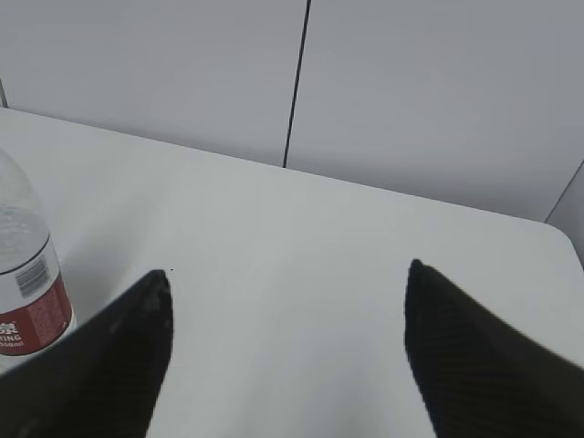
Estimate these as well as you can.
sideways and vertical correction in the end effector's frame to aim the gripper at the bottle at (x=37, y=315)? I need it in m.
Left: 0.176 metres, down: 0.132 metres.
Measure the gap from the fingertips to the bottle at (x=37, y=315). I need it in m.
0.274 metres.
